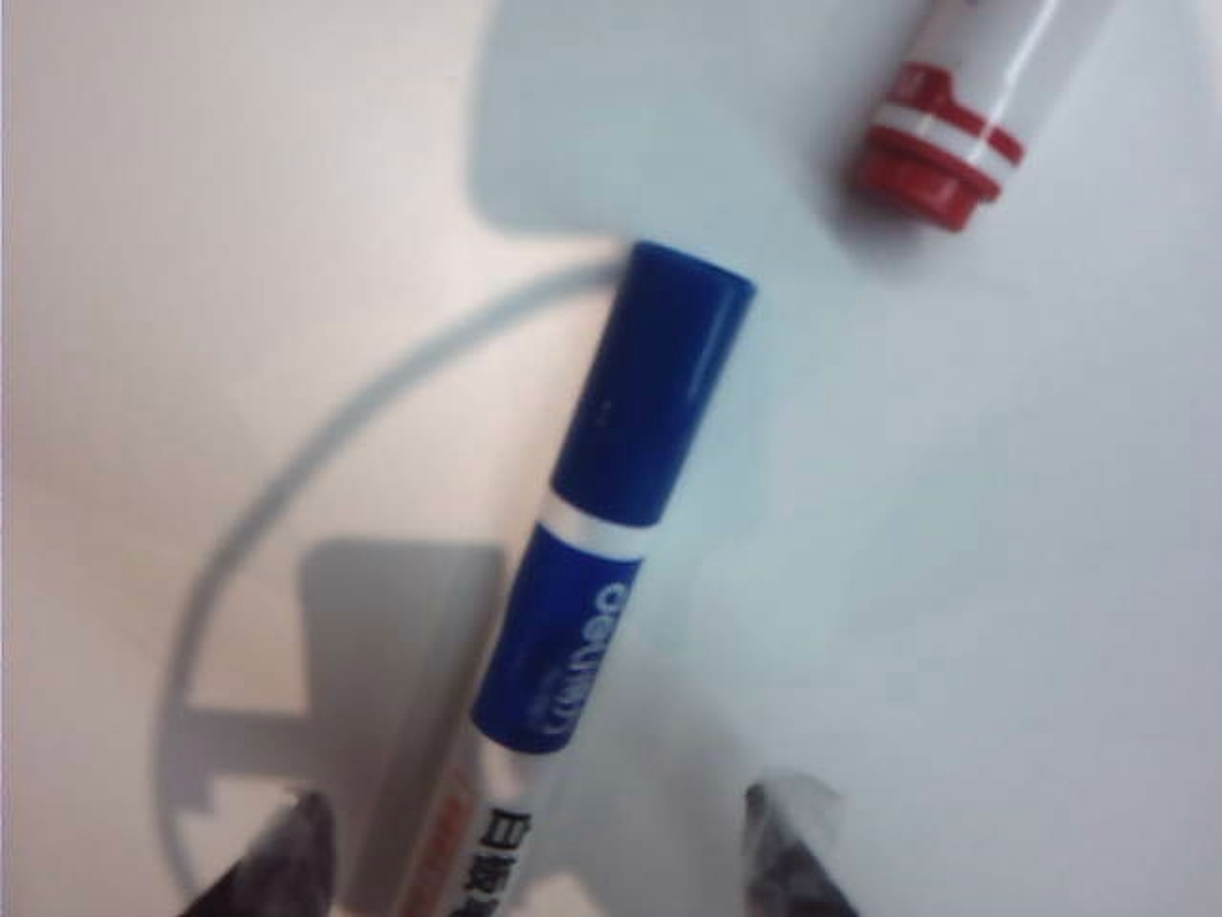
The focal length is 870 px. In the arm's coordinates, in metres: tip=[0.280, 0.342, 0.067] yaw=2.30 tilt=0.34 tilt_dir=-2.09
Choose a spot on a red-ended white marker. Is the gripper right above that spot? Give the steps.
Red-ended white marker: at (986, 67)
Where the gripper would land: (568, 718)
Error right in the picture ≈ 0.042 m
Error up in the picture ≈ 0.077 m
Picture right, in the arm's axes = (cos(yaw), sin(yaw)) = (cos(2.30), sin(2.30)) = (-0.666, 0.746)
Picture up, in the arm's axes = (-sin(yaw), cos(yaw)) = (-0.746, -0.666)
Move = error right × picture right + error up × picture up = 0.042 × (-0.666, 0.746) + 0.077 × (-0.746, -0.666) = (-0.085, -0.020) m
New position = tip + move = (0.280, 0.342) + (-0.085, -0.020) = (0.195, 0.322) m
Distance to move = √((-0.085)² + (-0.020)²) = 0.087 m
Lined up (within 0.02 m)? 0.087 ≥ 0.02, so no
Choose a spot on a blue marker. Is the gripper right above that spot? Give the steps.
Blue marker: at (680, 306)
Where the gripper would land: (568, 718)
Error right in the picture ≈ 0.013 m
Error up in the picture ≈ 0.052 m
Picture right, in the arm's axes = (cos(yaw), sin(yaw)) = (cos(2.30), sin(2.30)) = (-0.666, 0.746)
Picture up, in the arm's axes = (-sin(yaw), cos(yaw)) = (-0.746, -0.666)
Move = error right × picture right + error up × picture up = 0.013 × (-0.666, 0.746) + 0.052 × (-0.746, -0.666) = (-0.047, -0.025) m
New position = tip + move = (0.280, 0.342) + (-0.047, -0.025) = (0.233, 0.317) m
Distance to move = √((-0.047)² + (-0.025)²) = 0.053 m
Lined up (within 0.02 m)? 0.053 ≥ 0.02, so no
